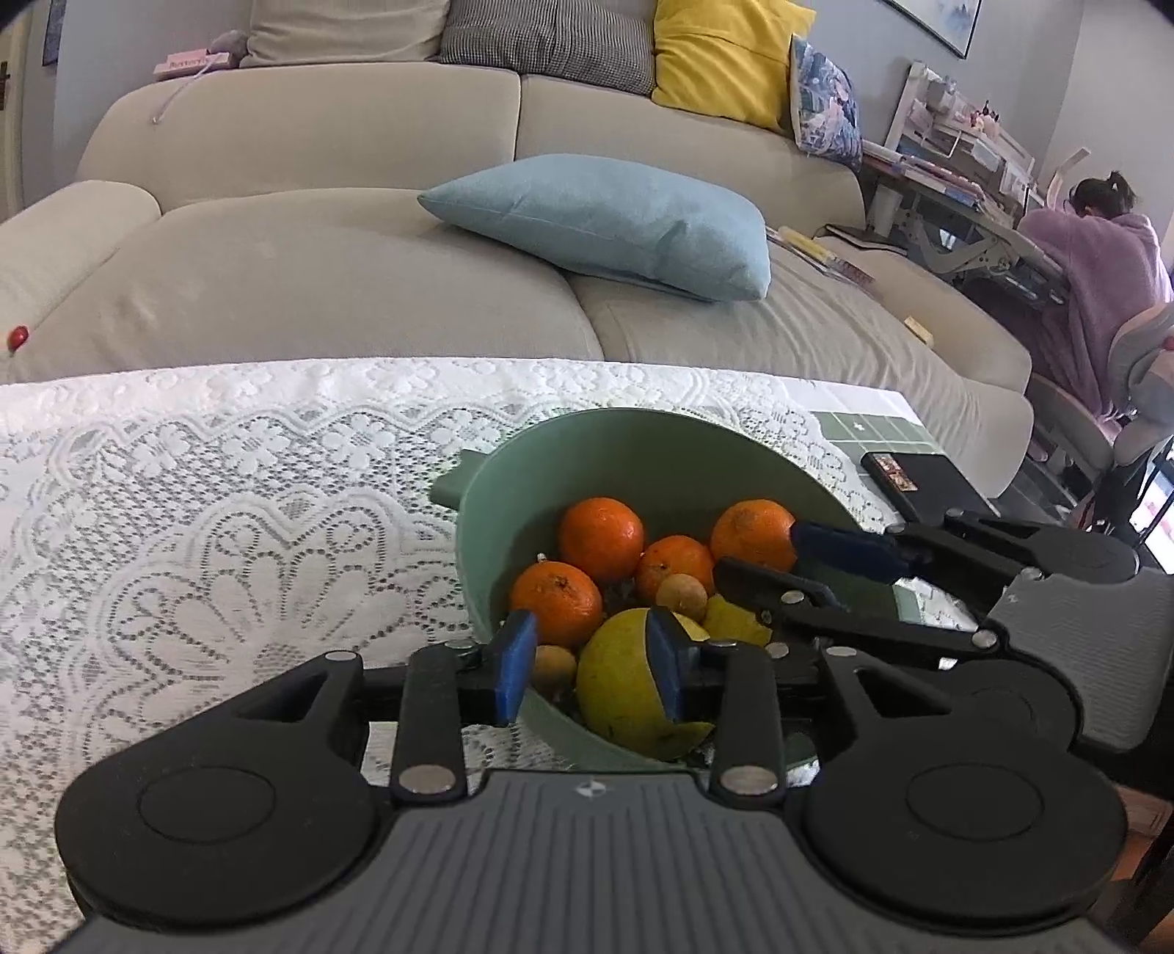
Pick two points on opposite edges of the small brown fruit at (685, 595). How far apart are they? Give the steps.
Real size: about 2.4 cm
Edges: (660, 585), (707, 604)
Apparent size = sqrt((707 - 660)^2 + (604 - 585)^2) = 51 px
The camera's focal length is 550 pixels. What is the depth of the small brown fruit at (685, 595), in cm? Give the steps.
Depth = focal length * real size / apparent size = 550 * 2.4 / 51 = 25.9 cm
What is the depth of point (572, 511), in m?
0.279
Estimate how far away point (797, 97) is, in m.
1.040
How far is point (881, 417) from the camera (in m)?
0.564
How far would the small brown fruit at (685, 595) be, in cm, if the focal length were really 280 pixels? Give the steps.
Depth = focal length * real size / apparent size = 280 * 2.4 / 51 = 13.2 cm
